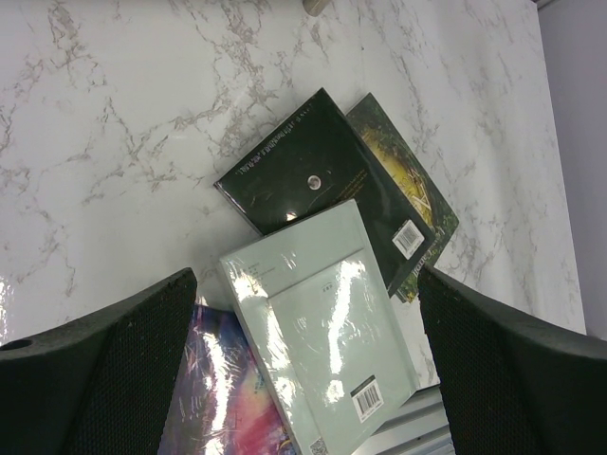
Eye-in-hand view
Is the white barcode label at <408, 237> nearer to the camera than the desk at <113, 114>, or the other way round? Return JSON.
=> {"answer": "desk"}
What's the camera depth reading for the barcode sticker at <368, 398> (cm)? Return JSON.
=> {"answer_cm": 35}
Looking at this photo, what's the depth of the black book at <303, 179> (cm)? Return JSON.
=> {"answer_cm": 37}
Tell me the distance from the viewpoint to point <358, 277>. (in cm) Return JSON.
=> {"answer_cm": 36}
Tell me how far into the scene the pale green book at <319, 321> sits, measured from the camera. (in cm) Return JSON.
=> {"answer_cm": 33}
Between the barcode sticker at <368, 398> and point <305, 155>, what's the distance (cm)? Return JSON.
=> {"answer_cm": 24}
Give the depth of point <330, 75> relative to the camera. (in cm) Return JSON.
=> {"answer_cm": 44}
